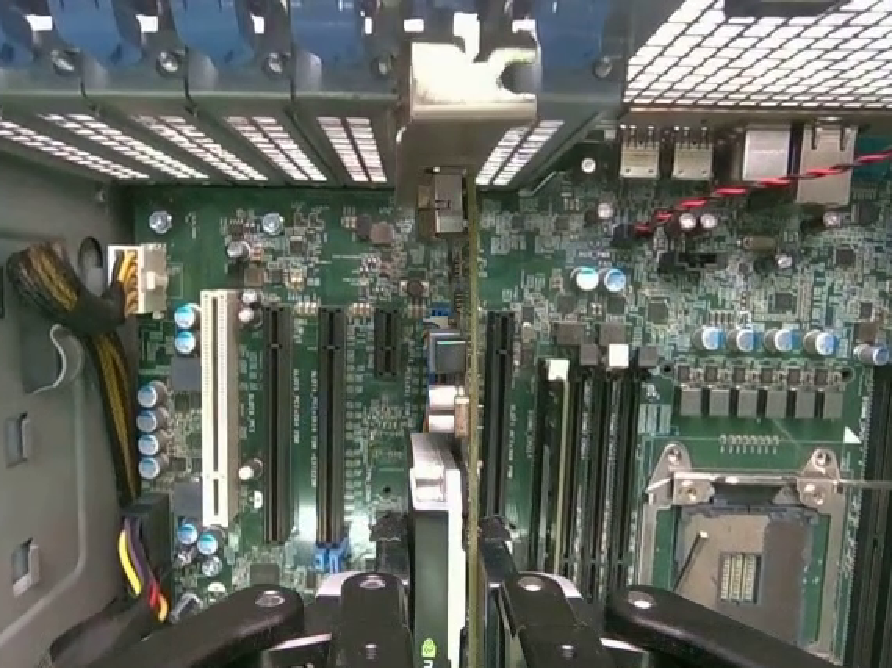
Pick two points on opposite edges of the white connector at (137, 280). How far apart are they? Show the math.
Physical span: about 2.3 cm
Opposite edges: (136, 245), (139, 314)
Span in the image = sqrt((139 - 136)^2 + (314 - 245)^2) = 69 px
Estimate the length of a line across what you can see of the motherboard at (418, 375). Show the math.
Physical span: about 27.7 cm
Opposite edges: (139, 352), (870, 413)
Span in the image = sqrt((870 - 139)^2 + (413 - 352)^2) = 734 px
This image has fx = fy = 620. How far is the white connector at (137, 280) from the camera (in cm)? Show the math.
Distance from the camera = focal length * physical span / span in the image = 620 * 2.3 / 69 = 20.7 cm
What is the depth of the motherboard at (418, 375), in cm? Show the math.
Distance from the camera = focal length * physical span / span in the image = 620 * 27.7 / 734 = 23.4 cm
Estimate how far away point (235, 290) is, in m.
0.229
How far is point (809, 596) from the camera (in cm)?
23.6
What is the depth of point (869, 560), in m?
0.232
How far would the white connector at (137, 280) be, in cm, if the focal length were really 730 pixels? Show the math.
Distance from the camera = focal length * physical span / span in the image = 730 * 2.3 / 69 = 24.3 cm
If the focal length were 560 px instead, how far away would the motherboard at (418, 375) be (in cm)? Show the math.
Distance from the camera = focal length * physical span / span in the image = 560 * 27.7 / 734 = 21.1 cm
